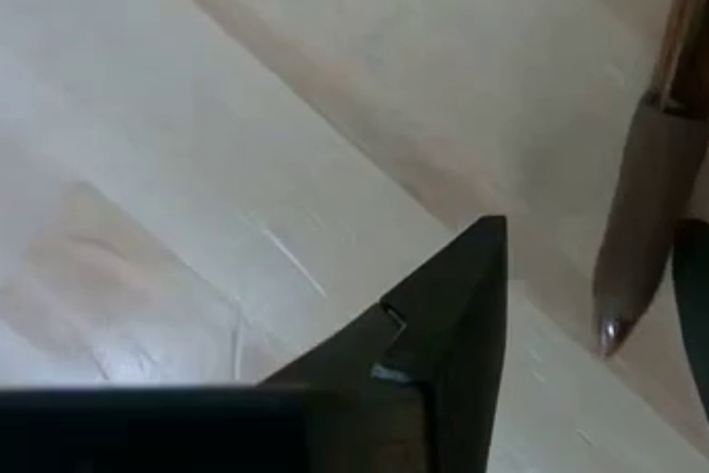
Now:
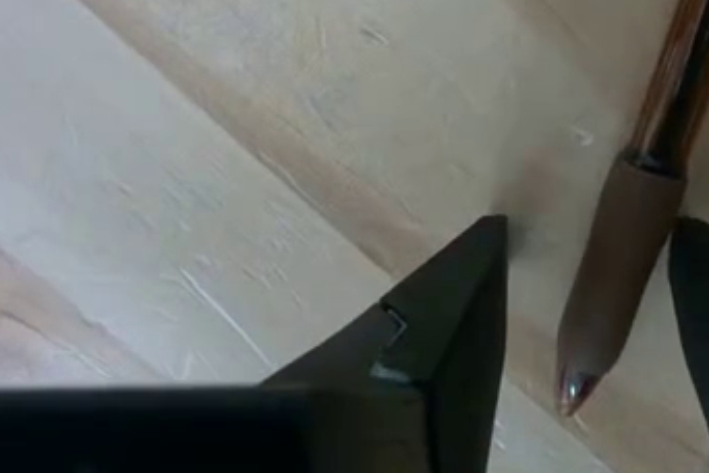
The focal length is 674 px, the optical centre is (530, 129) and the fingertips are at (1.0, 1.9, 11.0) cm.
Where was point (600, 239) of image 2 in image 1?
[628, 182]
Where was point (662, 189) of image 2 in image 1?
[687, 131]
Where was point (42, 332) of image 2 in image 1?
[130, 261]
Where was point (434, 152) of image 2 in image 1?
[470, 92]
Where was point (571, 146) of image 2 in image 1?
[602, 84]
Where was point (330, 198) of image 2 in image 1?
[373, 137]
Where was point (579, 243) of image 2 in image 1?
[611, 182]
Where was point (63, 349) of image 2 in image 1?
[147, 276]
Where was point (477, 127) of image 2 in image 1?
[510, 66]
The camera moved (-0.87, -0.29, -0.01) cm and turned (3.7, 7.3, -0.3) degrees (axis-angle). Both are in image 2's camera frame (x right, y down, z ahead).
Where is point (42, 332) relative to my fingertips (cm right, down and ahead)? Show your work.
Match in image 1: (130, 261)
Lens distortion: small
Corrected for the turn = (130, 261) rotated by (-3.7, -7.3, 0.3) degrees = (-5, 319)
Parallax in x = -5 - 42 = -47 px
Pixels from centre = -5 - 530 = -535 px
Depth = (focal length * move right - pixels from centre * move ahead) / parallax = (674 * (-0.87) - (-535) * (-0.01)) / (-47) = (-586.38 - 5.35) / (-47) = -591.73 / (-47) = 12.6 cm
Right of the camera: about -9.3 cm
Down from the camera: about 3.9 cm
Offset = (right, down, depth) - fingertips = (-9.3, 3.9, 12.6) - (1.0, 1.9, 11.0) = (-10.3, 2.0, 1.6) cm
Between the fingers? no
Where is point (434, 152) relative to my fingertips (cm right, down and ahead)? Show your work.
Match in image 1: (470, 92)
Lens distortion: small
Corrected for the turn = (470, 92) rotated by (-3.7, -7.3, 0.3) degrees = (382, 135)
Parallax in x = 382 - 434 = -52 px
Pixels from centre = 382 - 530 = -148 px
Depth = (focal length * move right - pixels from centre * move ahead) / parallax = (674 * (-0.87) - (-148) * (-0.01)) / (-52) = (-586.38 - 1.48) / (-52) = -587.86 / (-52) = 11.3 cm
Right of the camera = (x - centre x) * depth / focal length = (434 - 530) * 11.3 / 674 = -1.6 cm
Down from the camera = (y - centre y) * depth / focal length = (152 - 129) * 11.3 / 674 = 0.4 cm
Offset = (right, down, depth) - fingertips = (-1.6, 0.4, 11.3) - (1.0, 1.9, 11.0) = (-2.6, -1.5, 0.3) cm
Between the fingers? maybe
